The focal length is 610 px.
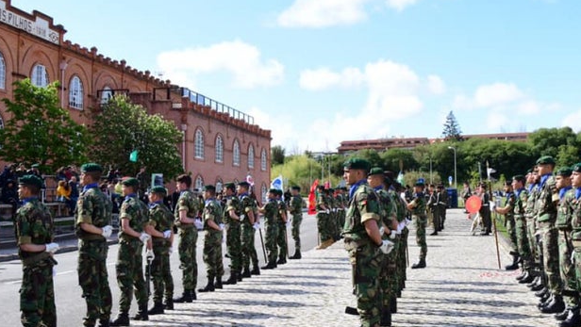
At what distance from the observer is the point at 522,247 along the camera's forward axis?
1206cm

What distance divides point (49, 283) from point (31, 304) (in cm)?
31

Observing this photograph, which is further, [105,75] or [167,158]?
[105,75]

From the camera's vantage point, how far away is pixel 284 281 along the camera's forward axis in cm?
1295

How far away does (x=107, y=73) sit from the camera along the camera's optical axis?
46732mm

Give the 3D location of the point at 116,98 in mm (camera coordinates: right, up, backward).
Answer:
(-11400, 4288, -40690)

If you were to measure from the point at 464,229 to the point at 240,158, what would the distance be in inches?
1377

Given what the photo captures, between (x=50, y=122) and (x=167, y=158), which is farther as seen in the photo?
(x=167, y=158)

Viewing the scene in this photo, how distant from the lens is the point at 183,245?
35.8 ft

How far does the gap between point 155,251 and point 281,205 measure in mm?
6505

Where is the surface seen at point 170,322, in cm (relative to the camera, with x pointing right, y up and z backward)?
(-171, -227, -889)

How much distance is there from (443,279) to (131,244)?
698cm

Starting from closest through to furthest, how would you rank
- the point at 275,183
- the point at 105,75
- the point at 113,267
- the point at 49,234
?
1. the point at 49,234
2. the point at 113,267
3. the point at 275,183
4. the point at 105,75

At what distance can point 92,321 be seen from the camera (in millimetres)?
7698

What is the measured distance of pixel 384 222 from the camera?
8094 mm

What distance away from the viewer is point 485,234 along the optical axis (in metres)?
25.3

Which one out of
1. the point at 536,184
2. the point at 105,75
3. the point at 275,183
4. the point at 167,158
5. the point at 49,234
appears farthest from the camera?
the point at 105,75

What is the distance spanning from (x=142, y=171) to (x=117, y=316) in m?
21.4

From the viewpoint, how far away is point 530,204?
10655 millimetres

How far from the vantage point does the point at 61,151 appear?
29896mm

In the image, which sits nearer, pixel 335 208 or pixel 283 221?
pixel 283 221

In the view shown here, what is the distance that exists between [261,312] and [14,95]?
25.6 meters

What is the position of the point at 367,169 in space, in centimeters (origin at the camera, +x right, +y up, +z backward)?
(92, -7, -723)
